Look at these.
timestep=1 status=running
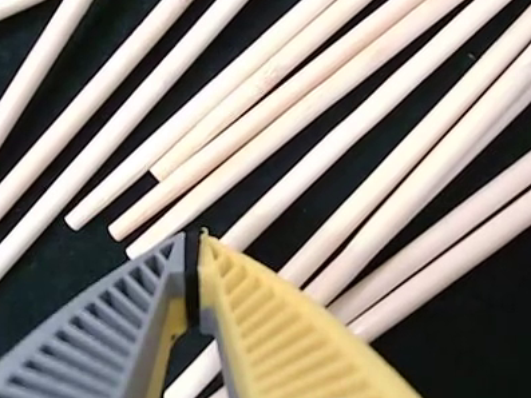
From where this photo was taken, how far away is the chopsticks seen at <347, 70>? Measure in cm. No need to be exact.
14 cm
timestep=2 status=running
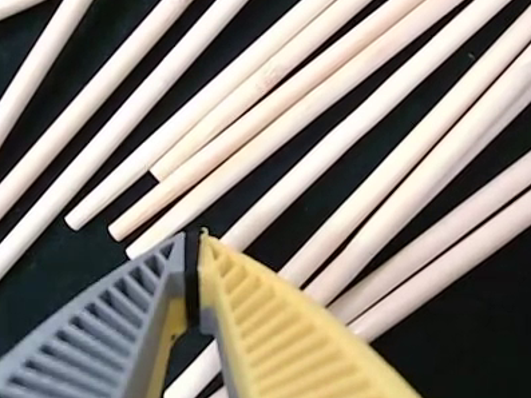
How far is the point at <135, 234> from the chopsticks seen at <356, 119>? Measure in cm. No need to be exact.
6 cm
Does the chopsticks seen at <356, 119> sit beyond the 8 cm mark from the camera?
yep
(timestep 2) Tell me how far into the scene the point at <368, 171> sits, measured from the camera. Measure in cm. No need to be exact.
14 cm
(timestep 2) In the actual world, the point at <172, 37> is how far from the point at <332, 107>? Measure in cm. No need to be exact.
4 cm
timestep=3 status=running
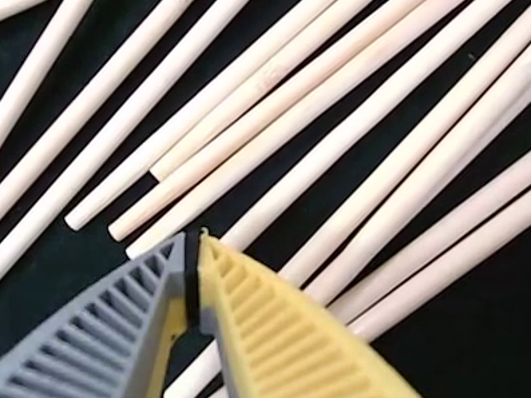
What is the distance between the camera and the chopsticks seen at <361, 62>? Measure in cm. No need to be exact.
14 cm
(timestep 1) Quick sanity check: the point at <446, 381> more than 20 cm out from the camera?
nope
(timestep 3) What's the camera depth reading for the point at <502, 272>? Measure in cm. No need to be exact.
14 cm
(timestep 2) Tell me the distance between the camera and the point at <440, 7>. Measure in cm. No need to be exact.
14 cm
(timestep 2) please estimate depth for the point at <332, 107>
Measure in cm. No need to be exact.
14 cm
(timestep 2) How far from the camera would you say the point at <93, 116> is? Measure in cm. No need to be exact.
15 cm
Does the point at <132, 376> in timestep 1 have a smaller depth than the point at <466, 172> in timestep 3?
yep
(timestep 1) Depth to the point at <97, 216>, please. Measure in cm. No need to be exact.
14 cm
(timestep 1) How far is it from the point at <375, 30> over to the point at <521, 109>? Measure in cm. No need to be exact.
4 cm
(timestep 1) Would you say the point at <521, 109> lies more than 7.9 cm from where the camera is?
yep
